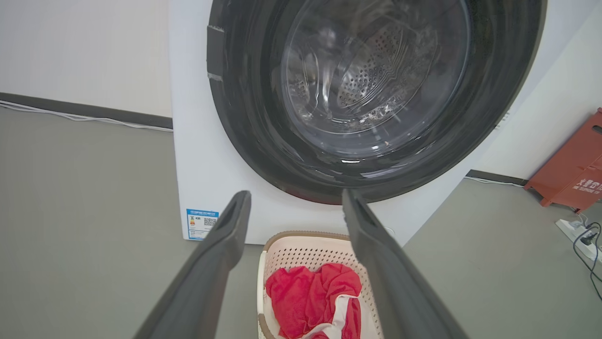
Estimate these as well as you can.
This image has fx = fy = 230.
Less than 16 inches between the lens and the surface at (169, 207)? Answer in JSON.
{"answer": false}

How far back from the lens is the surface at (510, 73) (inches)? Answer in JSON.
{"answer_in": 14.8}

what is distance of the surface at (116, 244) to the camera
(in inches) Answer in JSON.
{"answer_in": 20.9}

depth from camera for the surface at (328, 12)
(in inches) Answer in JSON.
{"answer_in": 13.1}

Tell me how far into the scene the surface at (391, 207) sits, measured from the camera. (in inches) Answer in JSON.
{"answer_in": 22.9}

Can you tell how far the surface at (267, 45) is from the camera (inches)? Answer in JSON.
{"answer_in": 12.6}

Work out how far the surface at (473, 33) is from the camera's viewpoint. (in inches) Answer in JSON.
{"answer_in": 14.4}

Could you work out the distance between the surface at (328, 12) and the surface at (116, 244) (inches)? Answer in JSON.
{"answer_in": 25.3}

